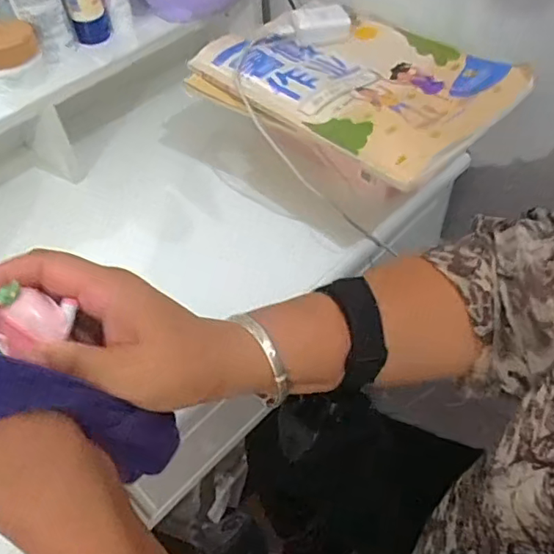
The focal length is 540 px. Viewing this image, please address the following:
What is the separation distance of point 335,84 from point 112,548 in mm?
405

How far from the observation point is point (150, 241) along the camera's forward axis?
53.1cm

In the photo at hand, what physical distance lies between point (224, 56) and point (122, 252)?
216 mm

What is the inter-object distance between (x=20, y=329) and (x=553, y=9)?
0.468 meters

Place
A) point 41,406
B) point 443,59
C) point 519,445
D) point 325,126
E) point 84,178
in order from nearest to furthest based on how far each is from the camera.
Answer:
point 41,406
point 519,445
point 325,126
point 443,59
point 84,178

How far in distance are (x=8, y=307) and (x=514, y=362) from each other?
0.302 metres

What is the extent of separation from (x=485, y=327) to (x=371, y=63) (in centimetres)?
29.2

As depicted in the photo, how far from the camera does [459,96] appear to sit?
47.9 cm

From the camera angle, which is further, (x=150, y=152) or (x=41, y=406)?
(x=150, y=152)

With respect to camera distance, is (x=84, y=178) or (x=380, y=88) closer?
(x=380, y=88)

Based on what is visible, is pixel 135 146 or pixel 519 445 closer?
pixel 519 445

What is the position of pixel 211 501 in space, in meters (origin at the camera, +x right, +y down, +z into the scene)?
(-0.099, 0.335, 0.802)

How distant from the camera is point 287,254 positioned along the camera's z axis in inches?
20.26

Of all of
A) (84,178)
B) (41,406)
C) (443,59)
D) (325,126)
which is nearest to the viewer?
(41,406)

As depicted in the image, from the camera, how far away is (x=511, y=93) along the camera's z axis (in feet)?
1.583

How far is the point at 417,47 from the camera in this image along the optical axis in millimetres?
529

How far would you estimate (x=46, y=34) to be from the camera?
515 millimetres

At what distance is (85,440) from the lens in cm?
24.0

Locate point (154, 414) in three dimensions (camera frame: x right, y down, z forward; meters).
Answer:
(-0.063, 0.070, 0.273)

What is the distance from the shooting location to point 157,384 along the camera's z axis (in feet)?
0.871

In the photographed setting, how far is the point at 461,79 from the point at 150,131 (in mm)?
329

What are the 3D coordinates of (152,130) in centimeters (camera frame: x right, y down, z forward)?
(-14.1, -16.4, 61.2)

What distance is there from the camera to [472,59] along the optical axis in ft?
1.692
